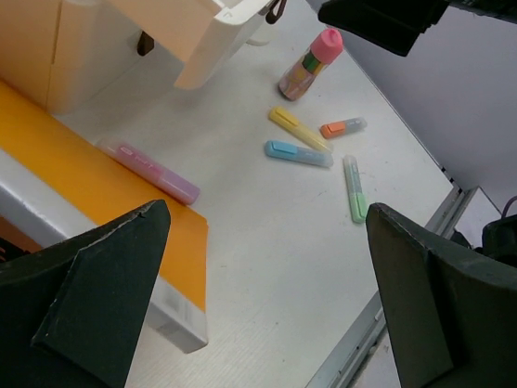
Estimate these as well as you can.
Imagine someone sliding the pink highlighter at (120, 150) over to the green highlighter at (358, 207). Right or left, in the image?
Right.

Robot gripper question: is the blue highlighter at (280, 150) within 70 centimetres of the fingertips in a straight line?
Yes.

